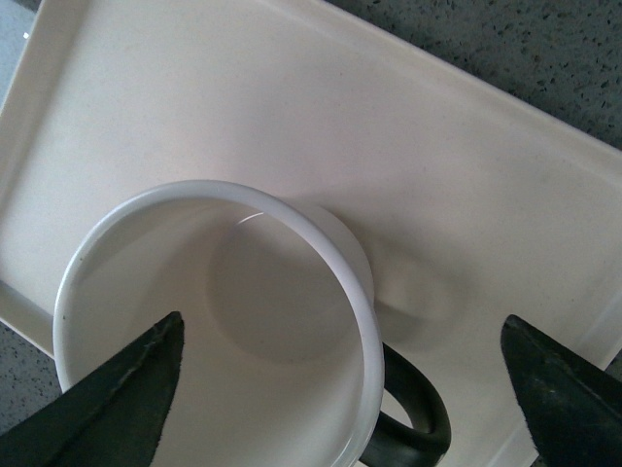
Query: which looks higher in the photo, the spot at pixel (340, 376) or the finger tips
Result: The finger tips
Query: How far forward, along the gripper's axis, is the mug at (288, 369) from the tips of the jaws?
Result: 2.1 in
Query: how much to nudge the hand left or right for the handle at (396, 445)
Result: Right 0.6 in
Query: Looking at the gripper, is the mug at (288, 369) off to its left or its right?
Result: Left
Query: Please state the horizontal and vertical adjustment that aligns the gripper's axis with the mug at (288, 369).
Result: Left 0.8 in, down 3.1 in
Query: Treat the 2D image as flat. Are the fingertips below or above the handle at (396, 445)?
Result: Above
